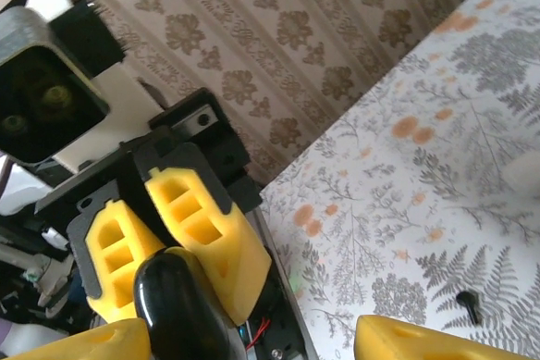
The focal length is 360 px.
- Is the tiny black earbud inside 0.52 meters of the manipulator's finger tips? Format: JSON
- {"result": true}
- Give me the depth of the case. Answer in m. Format: JSON
- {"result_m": 0.094}
- how much left or right till im lined up with the case
Answer in m. Format: JSON Use signs: + is right.
- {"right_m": -0.017}
